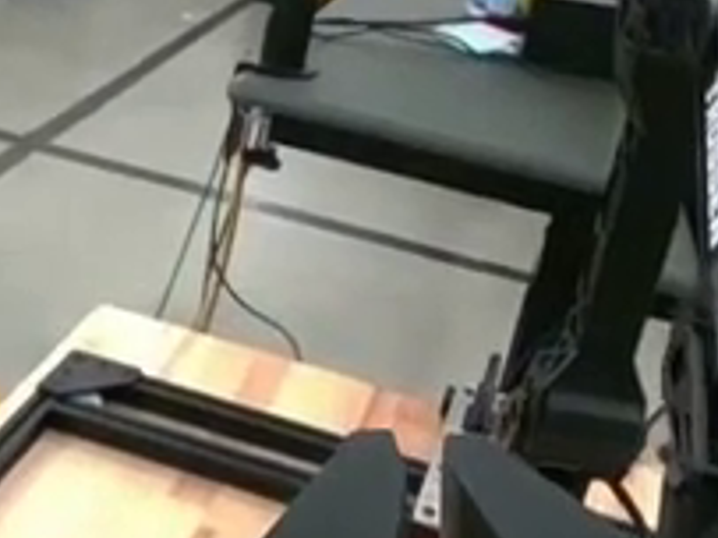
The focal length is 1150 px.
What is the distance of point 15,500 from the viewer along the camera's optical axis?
78.4 cm

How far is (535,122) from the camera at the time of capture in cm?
116.4

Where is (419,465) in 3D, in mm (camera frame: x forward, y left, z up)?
(99, -5, -17)

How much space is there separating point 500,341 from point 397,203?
676mm

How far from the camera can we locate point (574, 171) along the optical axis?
107.5 cm

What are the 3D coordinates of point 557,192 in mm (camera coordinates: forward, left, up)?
(1073, -183, 70)

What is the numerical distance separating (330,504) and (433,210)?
308.1 cm

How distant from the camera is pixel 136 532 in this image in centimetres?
77.8

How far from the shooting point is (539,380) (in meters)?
0.74

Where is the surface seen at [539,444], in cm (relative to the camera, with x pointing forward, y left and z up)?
(73.1, -11.4, -11.1)

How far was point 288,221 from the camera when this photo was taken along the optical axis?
2.97 m

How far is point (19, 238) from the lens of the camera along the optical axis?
9.004ft

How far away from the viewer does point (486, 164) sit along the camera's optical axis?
42.40 inches

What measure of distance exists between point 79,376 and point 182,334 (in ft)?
0.38

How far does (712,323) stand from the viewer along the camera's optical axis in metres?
0.47
